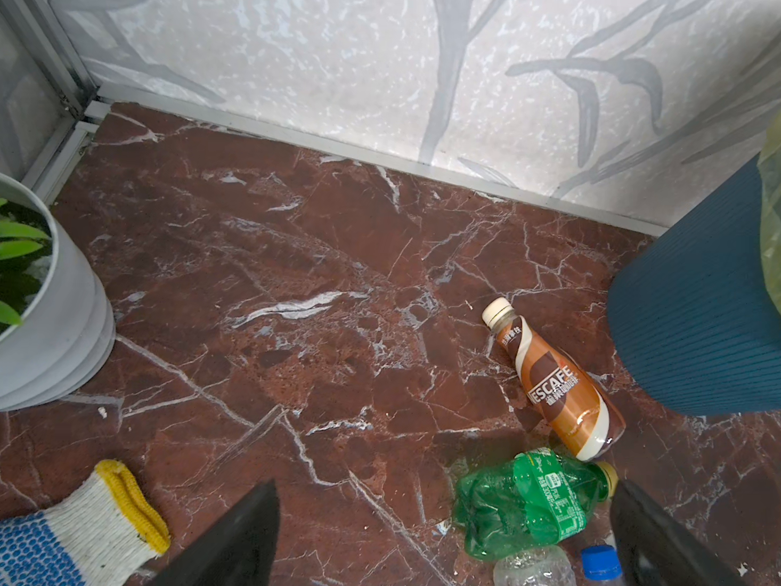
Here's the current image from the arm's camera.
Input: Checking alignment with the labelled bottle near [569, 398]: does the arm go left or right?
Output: Right
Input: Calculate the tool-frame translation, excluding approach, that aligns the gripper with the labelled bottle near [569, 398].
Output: 11.8 centimeters to the right, then 13.8 centimeters down
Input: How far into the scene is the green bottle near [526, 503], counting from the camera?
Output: 29.9 centimeters
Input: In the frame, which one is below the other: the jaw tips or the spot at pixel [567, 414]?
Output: The jaw tips
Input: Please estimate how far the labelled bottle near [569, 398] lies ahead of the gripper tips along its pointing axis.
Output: 19.5 centimeters
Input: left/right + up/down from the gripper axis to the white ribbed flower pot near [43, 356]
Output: 23.2 centimeters to the left, then 3.4 centimeters down
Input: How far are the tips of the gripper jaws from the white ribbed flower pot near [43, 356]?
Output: 26.1 centimeters
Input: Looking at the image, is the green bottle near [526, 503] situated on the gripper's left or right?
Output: Right
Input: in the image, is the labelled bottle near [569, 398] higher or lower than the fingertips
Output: Higher
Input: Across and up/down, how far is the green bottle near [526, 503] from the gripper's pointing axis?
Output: 7.1 centimeters to the right, then 18.9 centimeters down
